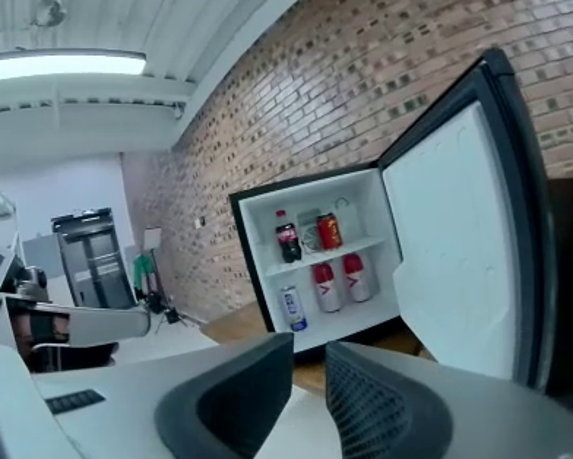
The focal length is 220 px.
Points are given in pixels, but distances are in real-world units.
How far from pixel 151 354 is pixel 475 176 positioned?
3587 mm

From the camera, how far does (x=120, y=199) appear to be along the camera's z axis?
4911mm

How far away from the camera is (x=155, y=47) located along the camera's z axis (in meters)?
1.50

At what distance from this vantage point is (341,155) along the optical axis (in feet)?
3.48

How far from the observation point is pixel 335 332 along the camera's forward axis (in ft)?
1.91

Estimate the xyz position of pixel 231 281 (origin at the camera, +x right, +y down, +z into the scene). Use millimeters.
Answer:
(-549, 513, 2163)

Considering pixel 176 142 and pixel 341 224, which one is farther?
pixel 176 142

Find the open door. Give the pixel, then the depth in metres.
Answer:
(464, 241), 0.250 metres

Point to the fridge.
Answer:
(319, 253)

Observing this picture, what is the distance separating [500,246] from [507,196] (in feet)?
0.19

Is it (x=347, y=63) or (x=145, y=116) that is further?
(x=145, y=116)

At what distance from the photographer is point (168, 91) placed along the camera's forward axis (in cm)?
197.5

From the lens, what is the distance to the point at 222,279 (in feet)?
7.51

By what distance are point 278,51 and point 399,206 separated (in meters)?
1.36

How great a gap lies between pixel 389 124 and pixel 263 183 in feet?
2.99

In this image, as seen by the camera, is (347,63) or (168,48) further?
(168,48)

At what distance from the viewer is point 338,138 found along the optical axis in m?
1.05

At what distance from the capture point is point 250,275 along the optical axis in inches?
21.61

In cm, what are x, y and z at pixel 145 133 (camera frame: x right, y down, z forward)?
(-163.2, -107.4, 223.2)
